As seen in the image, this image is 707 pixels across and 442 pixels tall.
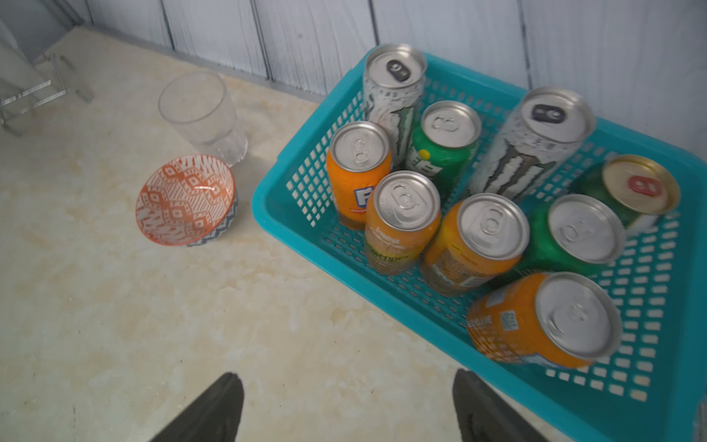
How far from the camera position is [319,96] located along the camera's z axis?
1.386ft

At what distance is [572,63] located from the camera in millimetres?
255

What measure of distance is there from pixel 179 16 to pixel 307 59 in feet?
0.90

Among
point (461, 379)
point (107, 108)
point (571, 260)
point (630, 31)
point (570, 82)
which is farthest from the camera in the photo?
point (107, 108)

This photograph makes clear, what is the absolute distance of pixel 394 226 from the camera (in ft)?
0.67

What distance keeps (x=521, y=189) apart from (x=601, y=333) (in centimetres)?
12.2

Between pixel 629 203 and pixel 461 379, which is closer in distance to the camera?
pixel 461 379

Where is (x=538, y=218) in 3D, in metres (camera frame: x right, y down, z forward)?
(0.161, -0.012, 0.208)

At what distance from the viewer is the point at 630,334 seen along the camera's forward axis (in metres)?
0.22

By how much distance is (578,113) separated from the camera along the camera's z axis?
0.20 m

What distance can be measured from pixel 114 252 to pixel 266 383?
27.3 cm

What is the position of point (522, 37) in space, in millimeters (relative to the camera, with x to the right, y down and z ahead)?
(182, -192, 259)

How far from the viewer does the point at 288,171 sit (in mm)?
246

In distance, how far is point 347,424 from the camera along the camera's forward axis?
0.816 ft

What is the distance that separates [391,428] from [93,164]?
0.56 meters

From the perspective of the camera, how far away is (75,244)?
13.64 inches

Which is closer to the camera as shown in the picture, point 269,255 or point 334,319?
point 334,319
